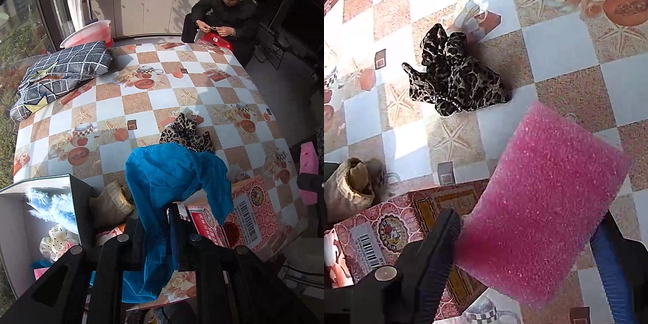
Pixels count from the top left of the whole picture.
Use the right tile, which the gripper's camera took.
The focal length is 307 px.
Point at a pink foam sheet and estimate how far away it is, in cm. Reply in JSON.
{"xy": [546, 199], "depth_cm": 10.6}
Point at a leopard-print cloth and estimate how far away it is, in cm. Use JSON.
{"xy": [455, 80], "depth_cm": 28.1}
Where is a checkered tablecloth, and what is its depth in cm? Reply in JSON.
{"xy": [620, 103], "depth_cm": 27.3}
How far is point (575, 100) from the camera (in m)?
0.284
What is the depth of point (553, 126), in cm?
10.8
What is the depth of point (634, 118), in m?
0.269
